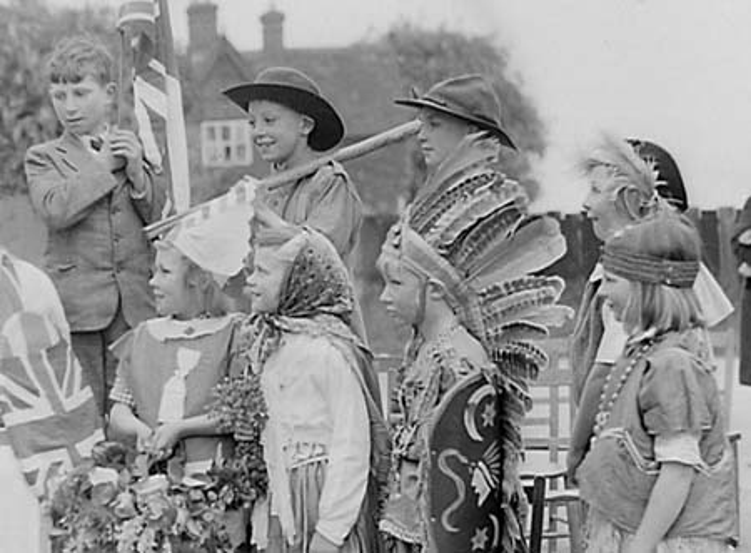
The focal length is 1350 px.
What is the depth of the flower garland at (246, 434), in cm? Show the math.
Endpoints: (233, 375), (250, 506)
True size: about 34.6 cm
Apparent size = sqrt((250 - 233)^2 + (506 - 375)^2) = 132 px
Distance = focal length * true size / apparent size = 1350 * 34.6 / 132 = 353.9 cm
